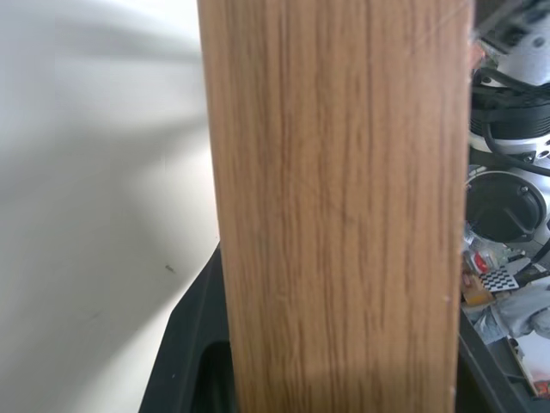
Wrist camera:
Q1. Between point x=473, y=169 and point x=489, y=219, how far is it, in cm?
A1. 4.0 cm or so.

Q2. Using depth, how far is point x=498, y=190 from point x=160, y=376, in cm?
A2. I get 27.3 cm.

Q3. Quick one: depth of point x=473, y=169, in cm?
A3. About 26.0 cm.

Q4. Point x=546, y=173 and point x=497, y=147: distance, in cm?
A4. Just about 3.7 cm.

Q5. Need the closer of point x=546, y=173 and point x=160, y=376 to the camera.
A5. The closer one is point x=160, y=376.

